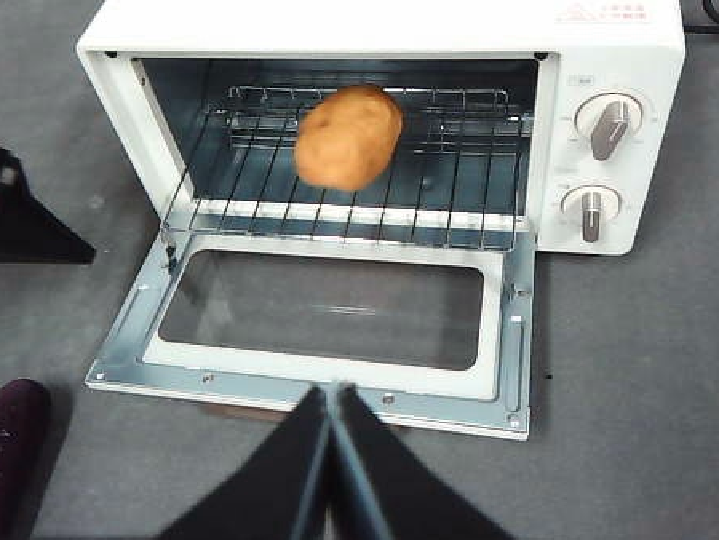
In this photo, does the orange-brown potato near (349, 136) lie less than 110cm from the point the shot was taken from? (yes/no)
yes
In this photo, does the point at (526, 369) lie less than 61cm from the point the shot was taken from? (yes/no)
yes
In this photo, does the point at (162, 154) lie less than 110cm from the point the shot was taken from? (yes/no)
yes
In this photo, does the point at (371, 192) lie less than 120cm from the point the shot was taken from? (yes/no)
yes
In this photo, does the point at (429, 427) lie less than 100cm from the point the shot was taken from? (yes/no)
yes
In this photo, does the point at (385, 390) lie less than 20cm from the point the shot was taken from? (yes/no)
no
